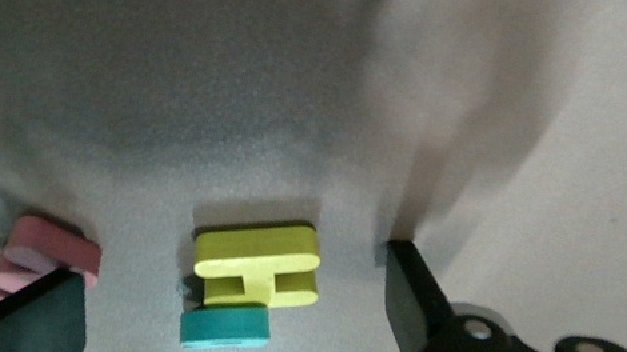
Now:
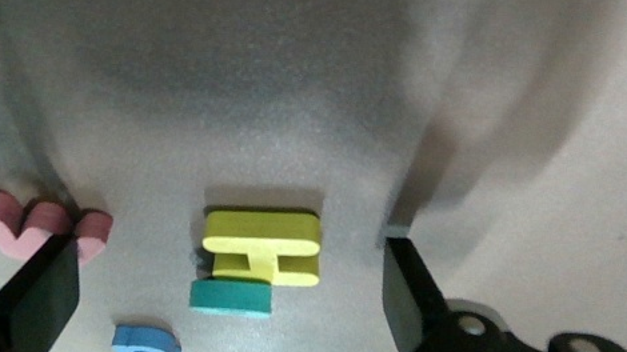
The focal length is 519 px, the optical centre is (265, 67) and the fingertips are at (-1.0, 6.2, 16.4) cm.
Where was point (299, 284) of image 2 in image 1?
[298, 303]
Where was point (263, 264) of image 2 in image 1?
[259, 285]
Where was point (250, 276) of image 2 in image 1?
[245, 301]
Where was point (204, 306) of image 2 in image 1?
[196, 339]
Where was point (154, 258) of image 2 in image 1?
[136, 292]
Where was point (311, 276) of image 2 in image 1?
[310, 293]
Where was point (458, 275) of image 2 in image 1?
[458, 275]
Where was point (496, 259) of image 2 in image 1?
[493, 256]
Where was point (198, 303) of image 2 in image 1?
[188, 337]
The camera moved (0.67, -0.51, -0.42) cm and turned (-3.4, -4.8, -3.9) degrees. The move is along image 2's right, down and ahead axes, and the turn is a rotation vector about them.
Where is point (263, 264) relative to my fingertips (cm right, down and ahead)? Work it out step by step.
Match in image 1: (259, 285)
Lens distortion: small
Without the rotation = (259, 285) rotated by (3.4, 4.8, 3.9) degrees = (289, 250)
Parallax in x = 289 - 263 = 26 px
Pixels from centre = 289 - 265 = 24 px
Depth = (focal length · move right - pixels from centre · move ahead) / parallax = (519 · 0.67 - 24 · (-0.42)) / 26 = (347.73 - (-10.08)) / 26 = 357.81 / 26 = 13.8 cm
Right of the camera = (x - centre x) · depth / focal length = (263 - 265) · 13.8 / 519 = -0.1 cm
Down from the camera = (y - centre y) · depth / focal length = (264 - 67) · 13.8 / 519 = 5.2 cm
Offset = (right, down, depth) - fingertips = (-0.1, 5.2, 13.8) - (-1.0, 6.2, 16.4) = (0.9, -1.0, -2.6) cm
Would closing now pinch that exact spot? maybe
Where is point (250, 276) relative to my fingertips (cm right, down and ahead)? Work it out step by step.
Match in image 1: (245, 301)
Lens distortion: small
Without the rotation = (245, 301) rotated by (3.4, 4.8, 3.9) degrees = (274, 264)
Parallax in x = 274 - 250 = 24 px
Pixels from centre = 274 - 265 = 9 px
Depth = (focal length · move right - pixels from centre · move ahead) / parallax = (519 · 0.67 - 9 · (-0.42)) / 24 = (347.73 - (-3.78)) / 24 = 351.51 / 24 = 14.6 cm
Right of the camera = (x - centre x) · depth / focal length = (250 - 265) · 14.6 / 519 = -0.4 cm
Down from the camera = (y - centre y) · depth / focal length = (276 - 67) · 14.6 / 519 = 5.9 cm
Offset = (right, down, depth) - fingertips = (-0.4, 5.9, 14.6) - (-1.0, 6.2, 16.4) = (0.6, -0.3, -1.8) cm
Would closing now pinch that exact spot? yes
